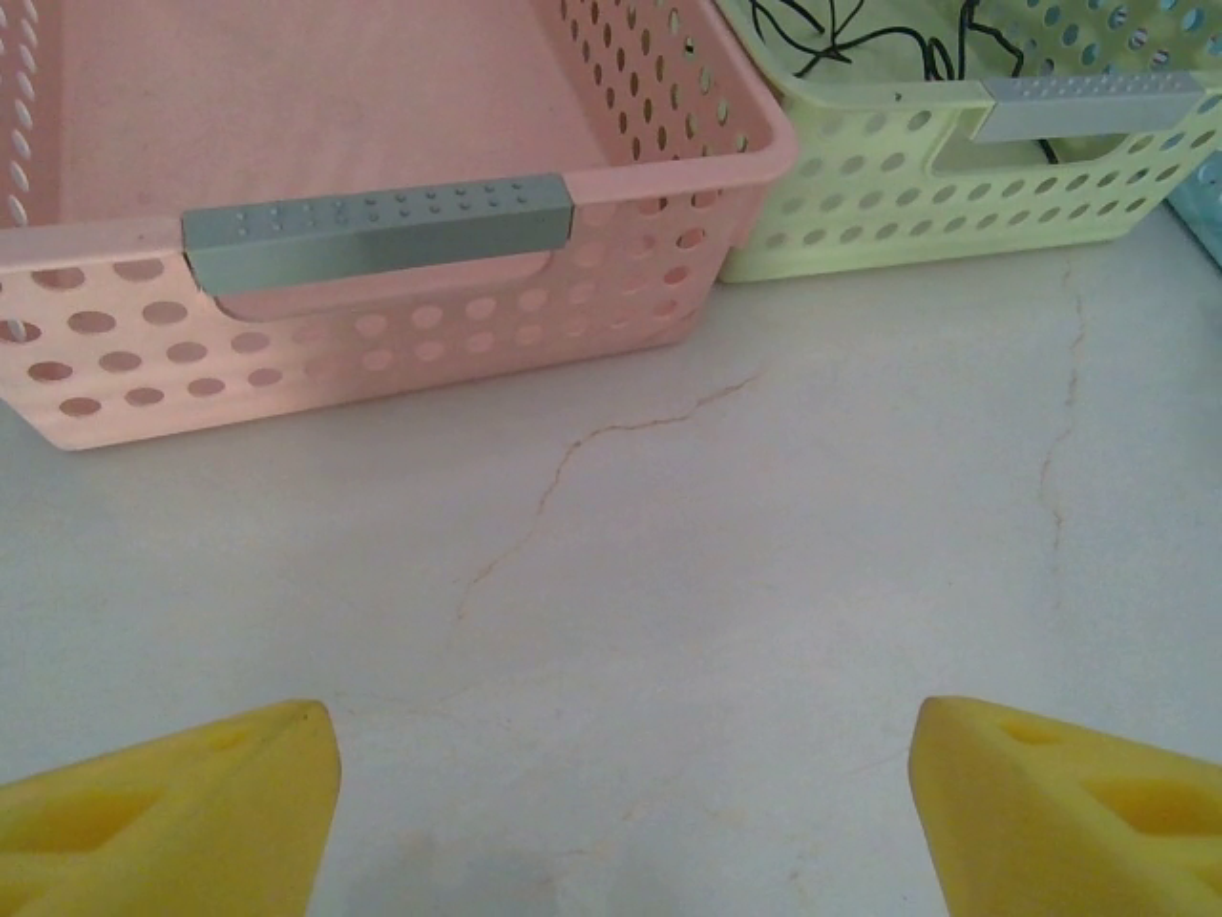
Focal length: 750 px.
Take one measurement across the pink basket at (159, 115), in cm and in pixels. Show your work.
Physical span ≈ 20.9 cm
Edge pixels: (14, 224), (751, 224)
Span in the image = 751 - 14 = 737 px
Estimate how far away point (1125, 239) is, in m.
0.320
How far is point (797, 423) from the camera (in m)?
0.246
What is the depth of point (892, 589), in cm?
22.0
